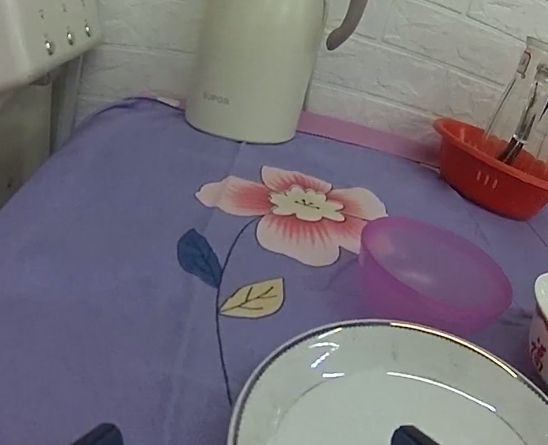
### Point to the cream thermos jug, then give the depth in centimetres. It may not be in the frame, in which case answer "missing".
(264, 29), 47 cm

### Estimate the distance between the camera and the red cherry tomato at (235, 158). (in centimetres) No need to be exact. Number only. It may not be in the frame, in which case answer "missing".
missing

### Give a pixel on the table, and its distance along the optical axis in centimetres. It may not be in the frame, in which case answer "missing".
(93, 297), 25 cm

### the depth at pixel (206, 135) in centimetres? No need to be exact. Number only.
51

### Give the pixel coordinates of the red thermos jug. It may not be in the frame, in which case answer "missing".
missing

